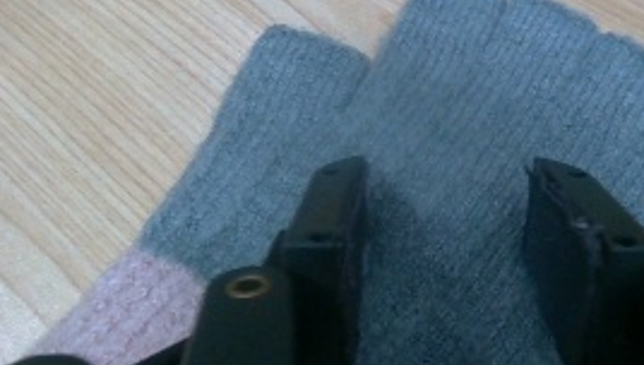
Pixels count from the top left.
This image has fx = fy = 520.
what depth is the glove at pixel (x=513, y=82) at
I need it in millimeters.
Roughly 107 millimetres.
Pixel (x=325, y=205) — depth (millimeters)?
Its depth is about 79 millimetres.
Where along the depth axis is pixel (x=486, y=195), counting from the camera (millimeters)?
The depth is 97 millimetres.
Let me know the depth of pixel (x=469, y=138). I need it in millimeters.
The camera is 102 millimetres from pixel (x=469, y=138).
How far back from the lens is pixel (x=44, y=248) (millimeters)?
It's roughly 122 millimetres from the lens.
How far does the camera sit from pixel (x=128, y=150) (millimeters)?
Looks like 131 millimetres.
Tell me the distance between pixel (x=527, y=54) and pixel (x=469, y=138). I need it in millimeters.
Straight line: 26 millimetres.
